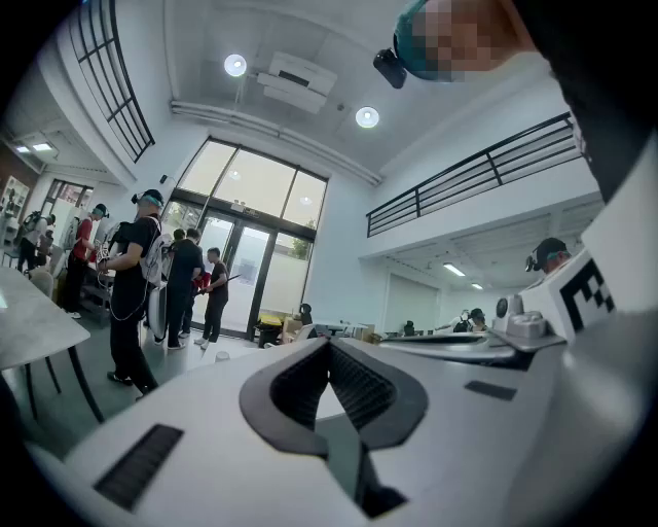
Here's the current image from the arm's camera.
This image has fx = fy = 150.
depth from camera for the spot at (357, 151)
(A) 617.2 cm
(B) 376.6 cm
B

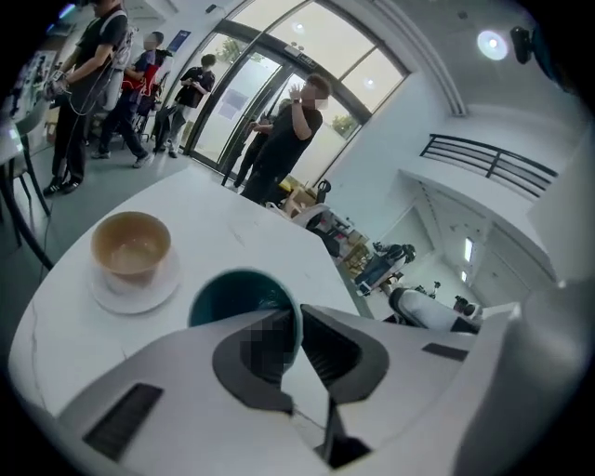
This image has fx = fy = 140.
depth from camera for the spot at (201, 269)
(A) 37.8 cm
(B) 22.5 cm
B

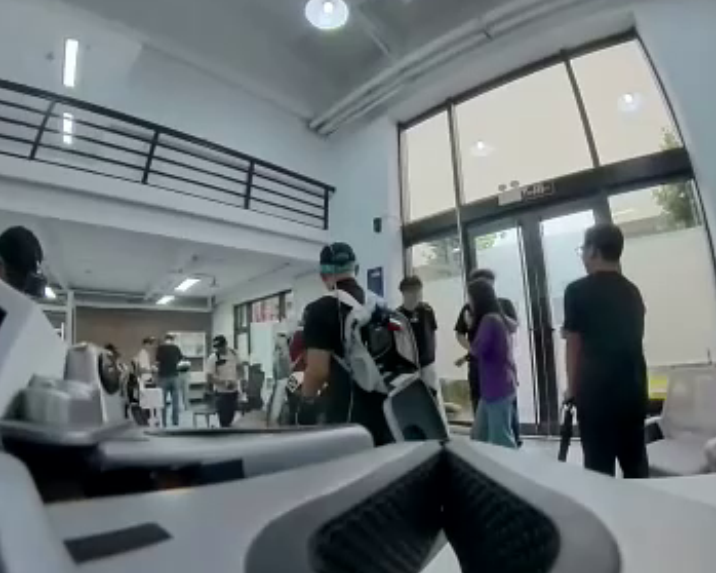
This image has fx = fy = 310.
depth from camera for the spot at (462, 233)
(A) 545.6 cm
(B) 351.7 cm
B

